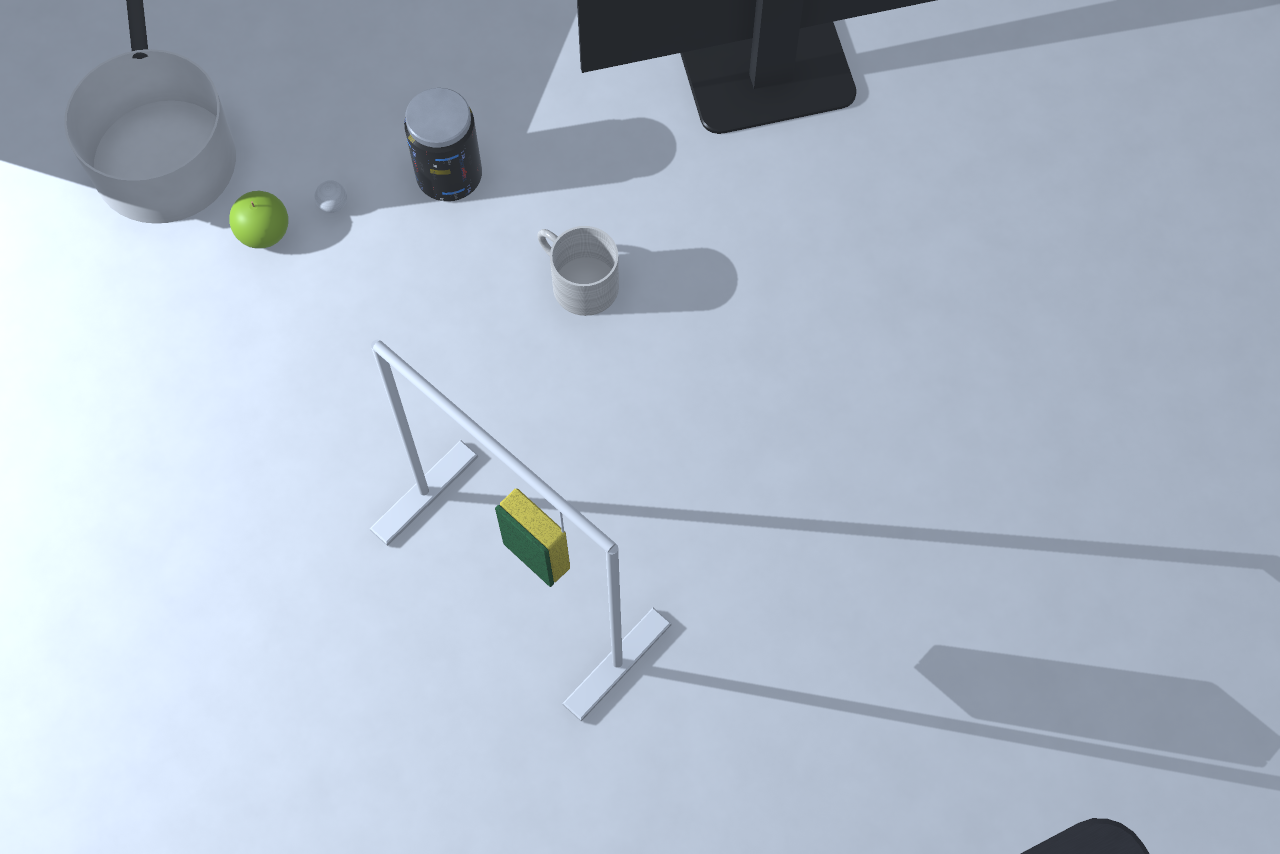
What's the depth of the mug located at 583,268 in this frame (feet)? 8 feet
How far does the camera sit from the monitor located at 734,52 (feet)? 8 feet
Is it the sponge located at 533,537 or the jar located at 443,144 that's farther from the camera? the jar
Roughly how far is the sponge located at 533,537 from the monitor located at 734,52 in the actual scene (feet)? 3 feet
Would you say the point at 222,785 lies more than 15 feet from where the camera is? Reply YES or NO. NO
What depth does the camera see the point at 273,213 at (feet)? 7 feet
what depth is the point at 951,307 at
[feet] 7 feet
What's the distance from my viewpoint to the point at 1254,456 (feet)? 7 feet
